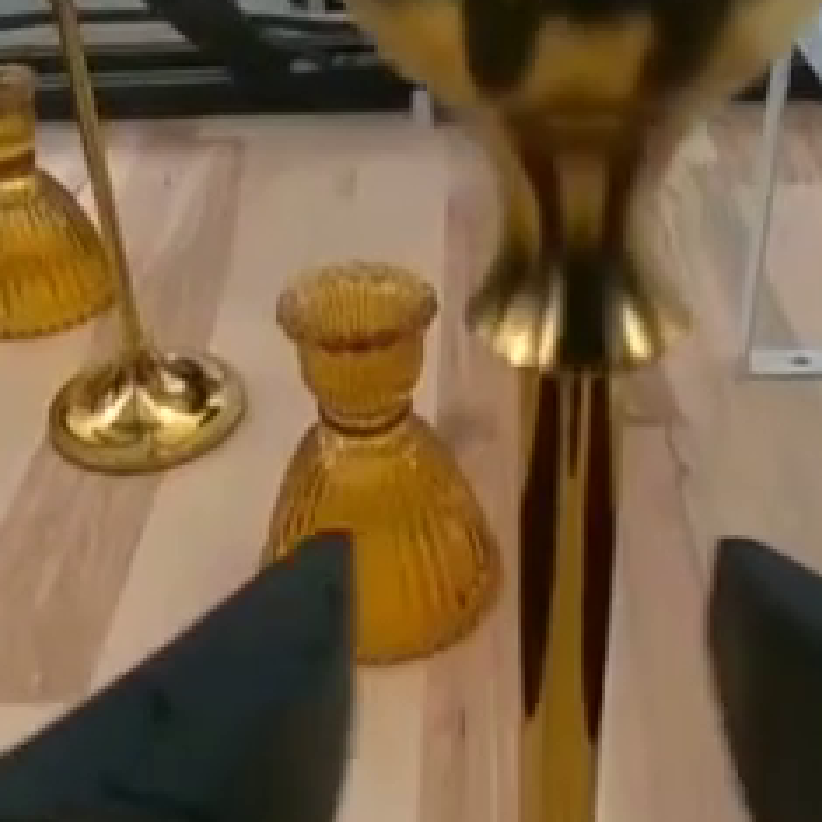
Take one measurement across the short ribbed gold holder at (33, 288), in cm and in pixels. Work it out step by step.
True size: about 9.9 cm
Opposite edges: (14, 68), (35, 333)
Size in the image = sqrt((35 - 14)^2 + (333 - 68)^2) = 266 px
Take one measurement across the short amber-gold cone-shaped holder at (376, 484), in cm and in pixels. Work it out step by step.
True size: about 10.2 cm
Opposite edges: (314, 270), (405, 658)
Size in the image = sqrt((405 - 314)^2 + (658 - 270)^2) = 399 px
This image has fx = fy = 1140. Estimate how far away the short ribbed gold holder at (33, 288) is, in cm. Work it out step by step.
Depth = focal length * true size / size in the image = 1140 * 9.9 / 266 = 42.4 cm
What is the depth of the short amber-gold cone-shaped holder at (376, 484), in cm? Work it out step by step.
Depth = focal length * true size / size in the image = 1140 * 10.2 / 399 = 29.1 cm
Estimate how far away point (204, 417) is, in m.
0.378
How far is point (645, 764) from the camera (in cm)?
26.9
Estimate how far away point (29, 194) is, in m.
0.436
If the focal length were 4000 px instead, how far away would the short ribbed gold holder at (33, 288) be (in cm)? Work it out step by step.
Depth = focal length * true size / size in the image = 4000 * 9.9 / 266 = 148.9 cm
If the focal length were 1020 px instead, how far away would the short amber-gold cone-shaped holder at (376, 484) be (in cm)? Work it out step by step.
Depth = focal length * true size / size in the image = 1020 * 10.2 / 399 = 26.1 cm
